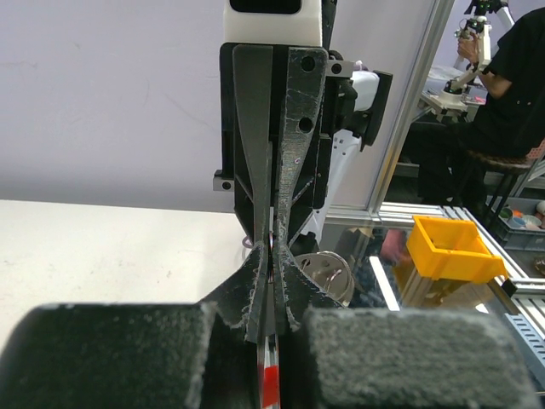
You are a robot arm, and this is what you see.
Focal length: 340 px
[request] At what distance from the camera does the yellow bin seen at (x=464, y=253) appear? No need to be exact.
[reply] 63 centimeters
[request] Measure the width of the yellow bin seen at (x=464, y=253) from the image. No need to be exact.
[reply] 17 centimeters
